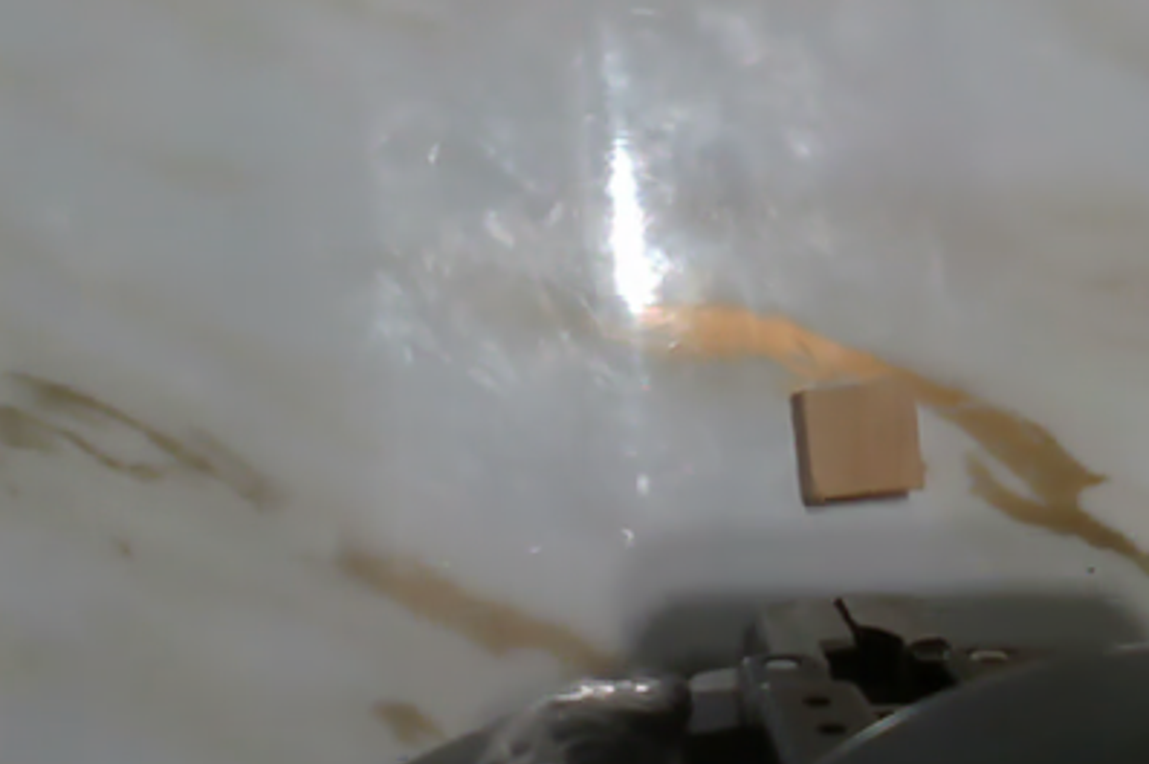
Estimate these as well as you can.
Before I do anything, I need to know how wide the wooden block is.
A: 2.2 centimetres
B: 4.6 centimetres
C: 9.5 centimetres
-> A
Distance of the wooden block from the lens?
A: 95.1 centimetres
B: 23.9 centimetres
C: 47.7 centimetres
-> B
